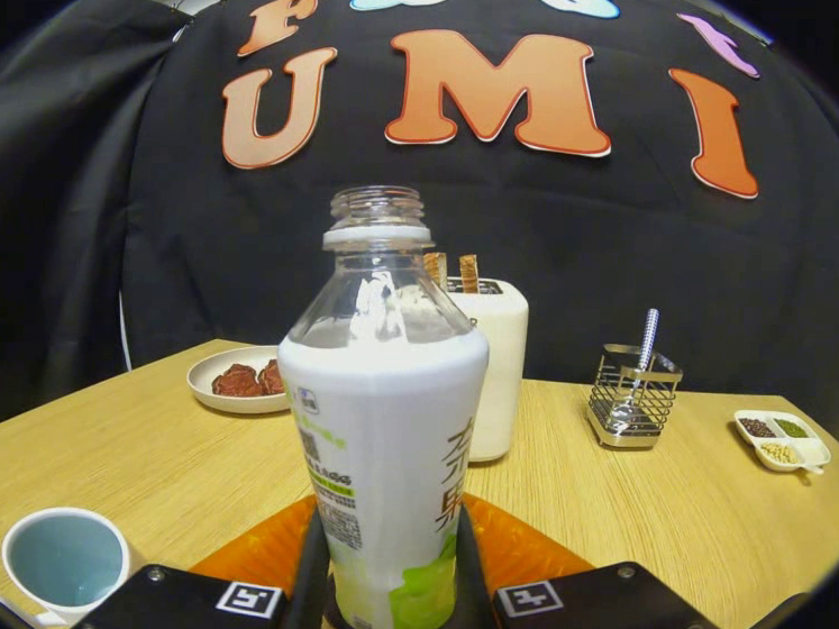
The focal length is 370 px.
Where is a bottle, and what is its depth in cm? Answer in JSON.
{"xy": [381, 348], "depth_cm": 8.0}
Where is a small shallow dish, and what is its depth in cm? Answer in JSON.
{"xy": [211, 365], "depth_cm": 49.0}
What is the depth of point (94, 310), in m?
0.70
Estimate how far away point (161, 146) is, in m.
0.64
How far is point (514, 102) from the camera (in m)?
0.38
